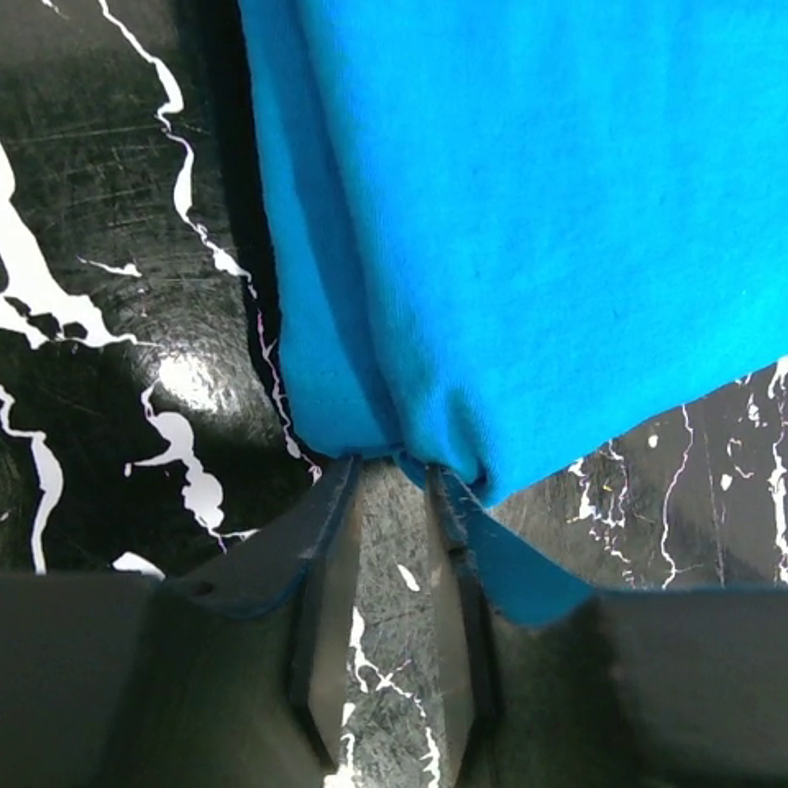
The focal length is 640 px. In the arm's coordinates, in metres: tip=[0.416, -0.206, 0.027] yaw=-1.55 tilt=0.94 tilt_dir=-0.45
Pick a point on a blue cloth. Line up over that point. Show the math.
Blue cloth: pixel (557, 217)
Going straight down, the gripper lands at: (384, 480)
Offset right in the picture ≈ 0.047 m
Offset up in the picture ≈ 0.066 m
Picture right, in the arm's axes = (cos(yaw), sin(yaw)) = (cos(-1.55), sin(-1.55)) = (0.021, -1.000)
Picture up, in the arm's axes = (-sin(yaw), cos(yaw)) = (1.000, 0.021)
Move = offset right · picture right + offset up · picture up = 0.047 · (0.021, -1.000) + 0.066 · (1.000, 0.021) = (0.067, -0.046) m
Goal = tip + move = (0.416, -0.206) + (0.067, -0.046) = (0.483, -0.252) m
Length of the move = √(0.067² + (-0.046)²) = 0.081 m
Lined up to begin with (within 0.02 m)? 0.081 ≥ 0.02, so no
